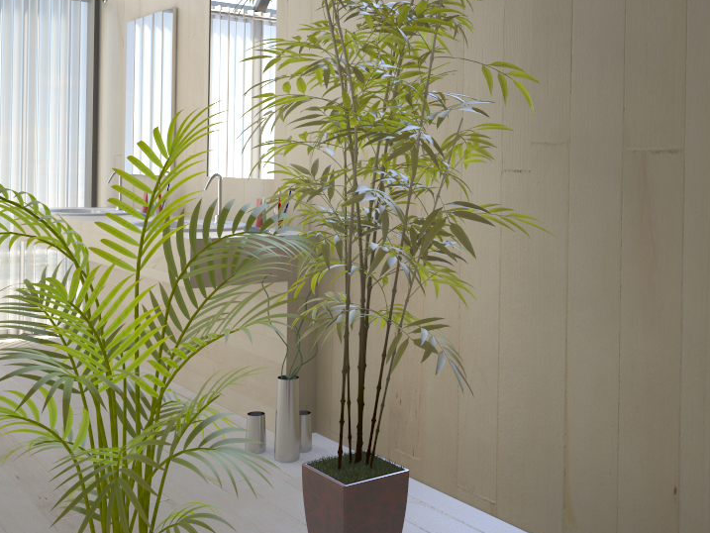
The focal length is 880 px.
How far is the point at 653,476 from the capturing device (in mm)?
2213

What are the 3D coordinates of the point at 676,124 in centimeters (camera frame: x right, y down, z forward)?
(78, -34, 207)

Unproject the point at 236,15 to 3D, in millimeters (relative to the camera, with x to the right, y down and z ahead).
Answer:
(-545, -1145, 3942)

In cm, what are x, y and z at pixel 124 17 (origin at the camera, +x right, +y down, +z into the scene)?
(-135, -146, 508)

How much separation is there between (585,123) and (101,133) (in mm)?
3859

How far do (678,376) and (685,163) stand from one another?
516 mm

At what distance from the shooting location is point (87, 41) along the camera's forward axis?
5.31 meters

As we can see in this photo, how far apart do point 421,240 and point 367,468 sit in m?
0.60

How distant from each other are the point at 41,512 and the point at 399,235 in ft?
4.46

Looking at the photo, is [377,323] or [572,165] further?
[377,323]

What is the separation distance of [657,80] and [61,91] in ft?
13.4

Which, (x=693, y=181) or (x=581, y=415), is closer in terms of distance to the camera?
(x=693, y=181)

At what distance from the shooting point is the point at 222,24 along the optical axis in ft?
13.3

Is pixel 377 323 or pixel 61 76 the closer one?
pixel 377 323

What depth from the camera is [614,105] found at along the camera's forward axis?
222 centimetres

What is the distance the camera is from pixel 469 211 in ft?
7.13

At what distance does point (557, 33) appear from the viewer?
7.76 feet

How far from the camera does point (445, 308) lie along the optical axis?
2.84 metres

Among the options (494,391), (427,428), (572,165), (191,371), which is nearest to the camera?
(572,165)

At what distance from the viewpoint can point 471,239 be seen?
8.89ft

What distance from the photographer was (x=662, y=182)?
2.12m

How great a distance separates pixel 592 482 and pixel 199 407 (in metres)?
1.11

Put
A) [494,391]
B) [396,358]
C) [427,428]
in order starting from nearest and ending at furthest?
[396,358]
[494,391]
[427,428]
